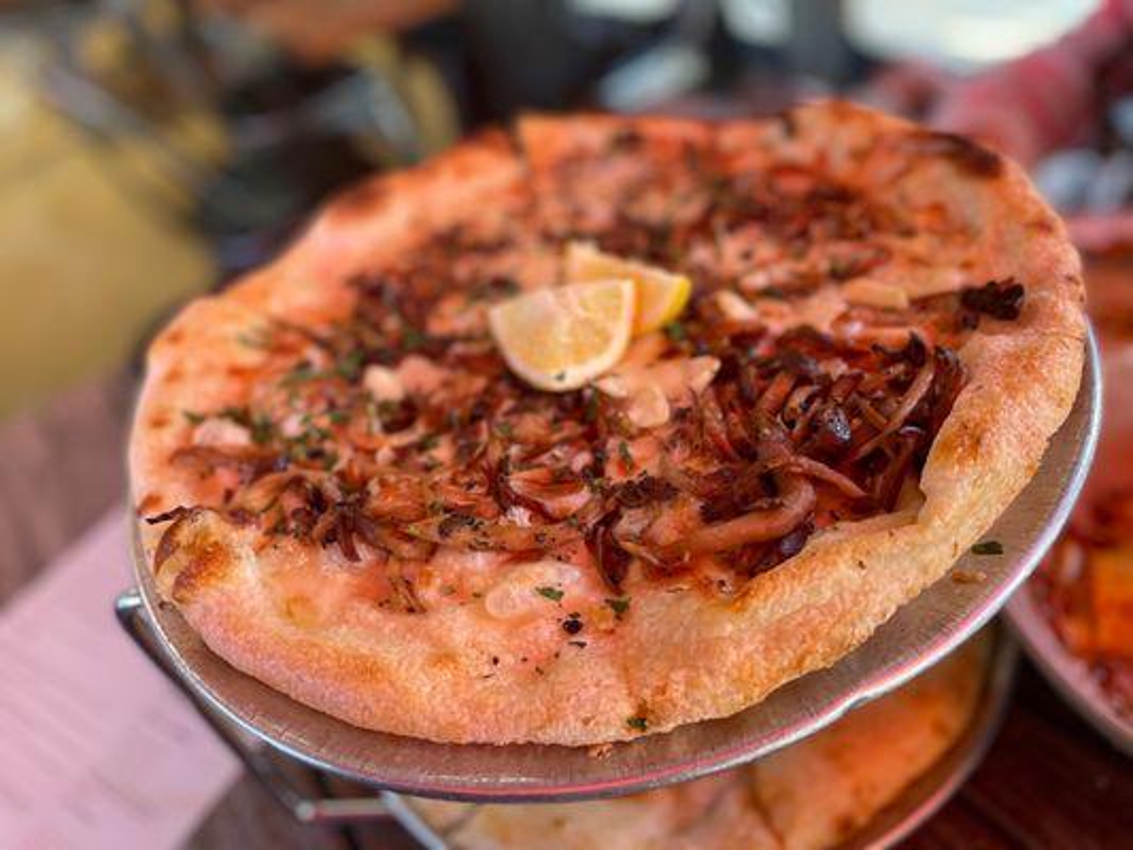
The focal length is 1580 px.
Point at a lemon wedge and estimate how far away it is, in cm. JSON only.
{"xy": [566, 332], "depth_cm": 49.8}
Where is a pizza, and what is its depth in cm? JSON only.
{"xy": [606, 417], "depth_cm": 47.5}
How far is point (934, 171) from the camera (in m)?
0.53
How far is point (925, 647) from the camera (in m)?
0.39
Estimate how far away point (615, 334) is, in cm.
49.8
